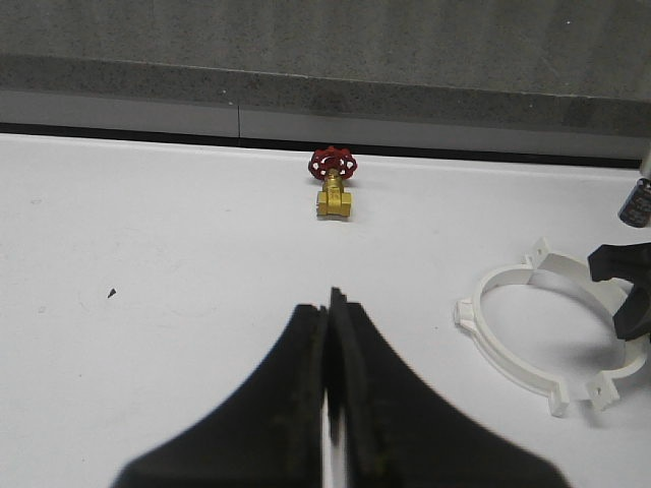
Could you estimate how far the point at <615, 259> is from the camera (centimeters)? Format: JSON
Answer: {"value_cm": 32.5}
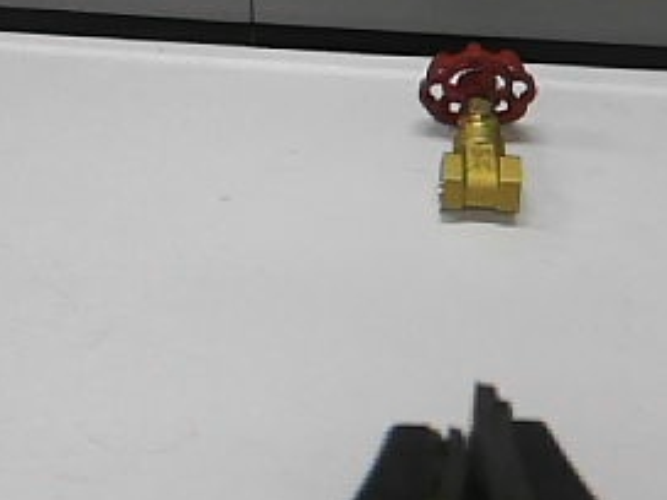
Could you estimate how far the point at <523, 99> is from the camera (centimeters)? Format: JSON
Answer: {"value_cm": 53.3}
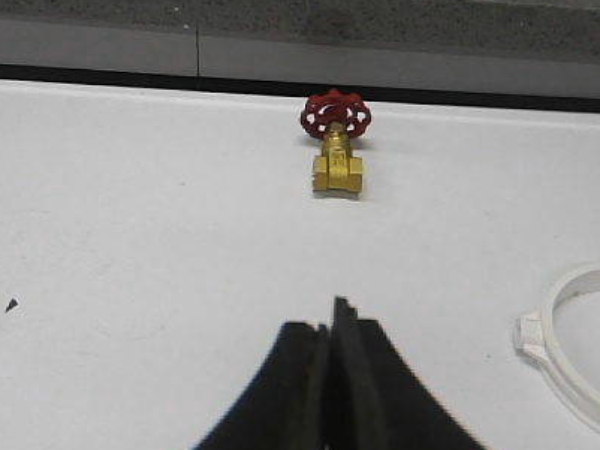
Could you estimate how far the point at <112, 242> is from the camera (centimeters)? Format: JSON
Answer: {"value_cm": 46.3}
